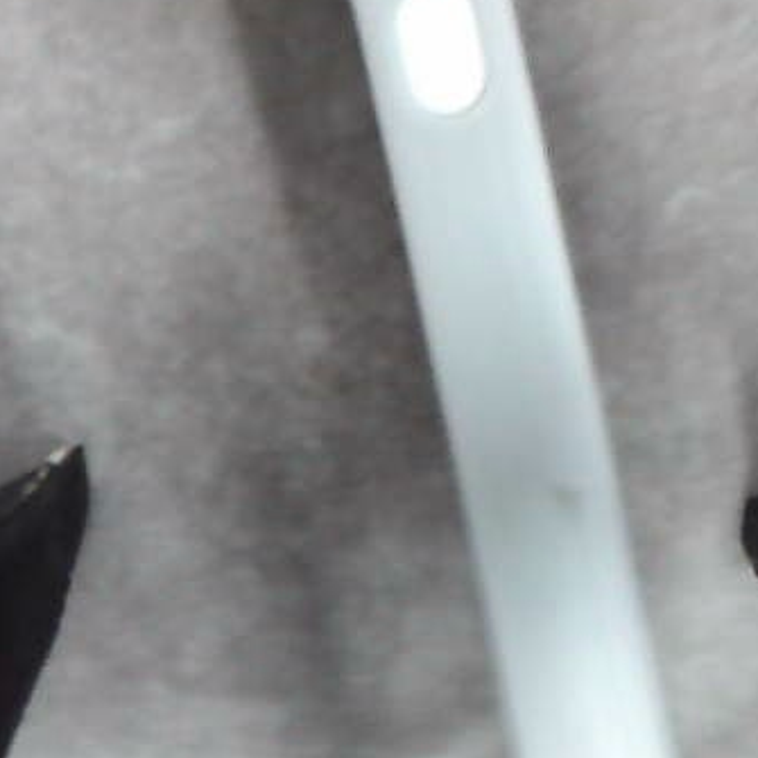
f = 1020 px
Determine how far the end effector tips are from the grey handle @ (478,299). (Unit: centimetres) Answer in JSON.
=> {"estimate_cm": 2.6}
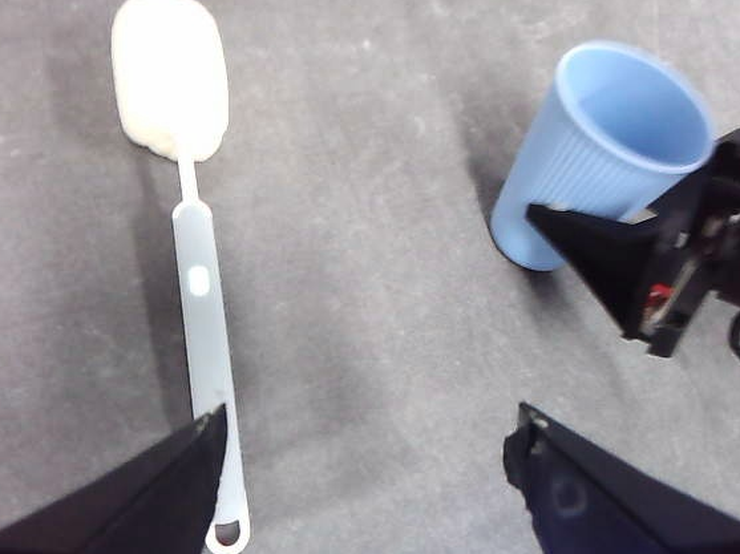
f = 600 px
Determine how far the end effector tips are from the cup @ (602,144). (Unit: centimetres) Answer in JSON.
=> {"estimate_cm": 20.3}
